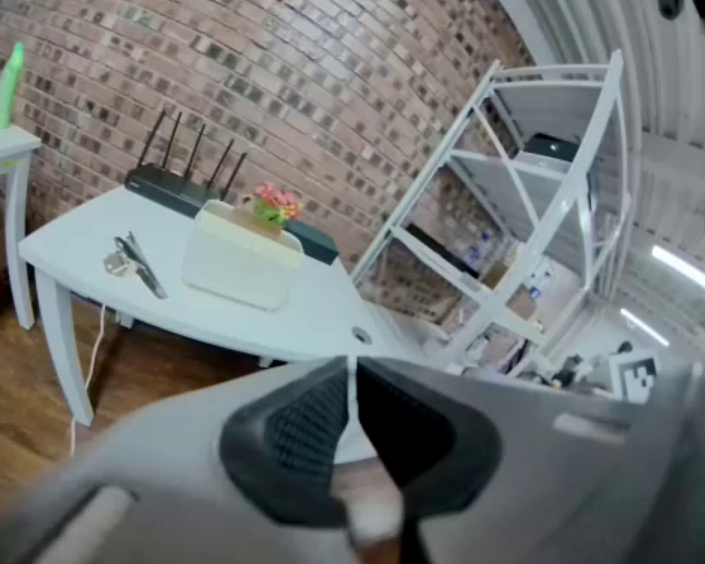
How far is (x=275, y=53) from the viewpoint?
0.484 meters

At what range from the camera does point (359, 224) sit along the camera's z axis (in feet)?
3.149

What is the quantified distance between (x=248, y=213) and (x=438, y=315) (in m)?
1.444

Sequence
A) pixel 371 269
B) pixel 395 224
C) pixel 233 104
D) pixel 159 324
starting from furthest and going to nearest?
pixel 371 269, pixel 395 224, pixel 233 104, pixel 159 324

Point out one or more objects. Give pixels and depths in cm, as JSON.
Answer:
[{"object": "cream container", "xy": [240, 260], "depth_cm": 35.4}]

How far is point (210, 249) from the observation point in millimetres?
328

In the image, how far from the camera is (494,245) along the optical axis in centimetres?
136.9

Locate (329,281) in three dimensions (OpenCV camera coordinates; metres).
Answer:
(-0.076, -0.002, 0.739)

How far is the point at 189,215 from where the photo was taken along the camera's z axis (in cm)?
49.5

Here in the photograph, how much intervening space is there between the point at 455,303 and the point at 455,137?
1108mm

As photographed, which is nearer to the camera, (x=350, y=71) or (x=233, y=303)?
(x=233, y=303)

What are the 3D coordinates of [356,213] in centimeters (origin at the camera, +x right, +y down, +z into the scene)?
(1.8, -28.8, 92.7)

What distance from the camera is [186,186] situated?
1.705ft

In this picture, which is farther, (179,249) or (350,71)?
(350,71)

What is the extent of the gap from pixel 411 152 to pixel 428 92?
0.877 ft

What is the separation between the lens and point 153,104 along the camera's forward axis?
0.437m

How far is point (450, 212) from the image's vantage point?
109.0cm

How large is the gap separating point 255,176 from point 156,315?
0.613 meters
